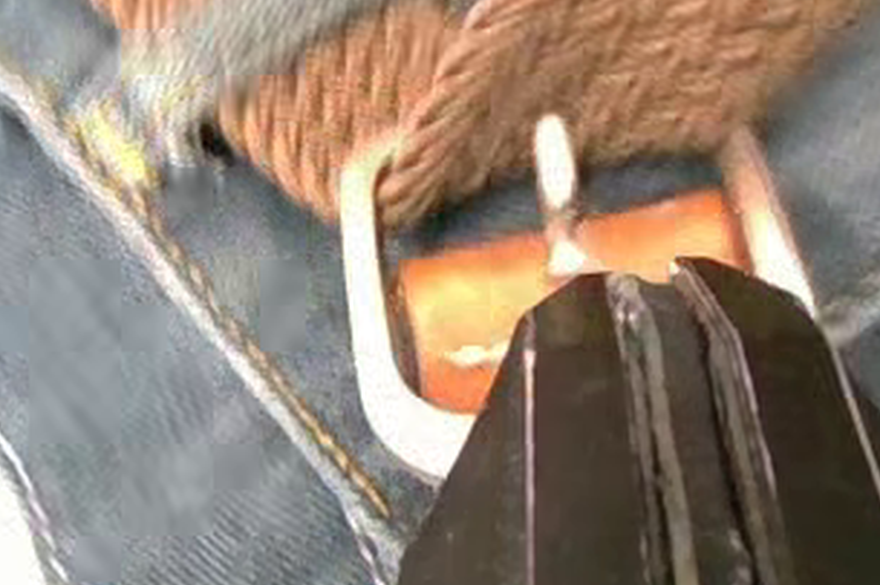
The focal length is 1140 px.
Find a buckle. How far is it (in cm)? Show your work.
Position in the image: (457, 301)
Endpoints: (353, 329), (771, 179)
Span in pixels = √((771 − 353)² + (329 − 179)²) = 444 px
Actual span ≈ 4.0 cm
Distance from the camera = focal length × actual span / span in pixels = 1140 × 4.0 / 444 = 10.3 cm
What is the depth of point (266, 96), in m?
0.115
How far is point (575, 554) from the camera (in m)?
0.060
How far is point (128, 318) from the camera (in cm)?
12.6
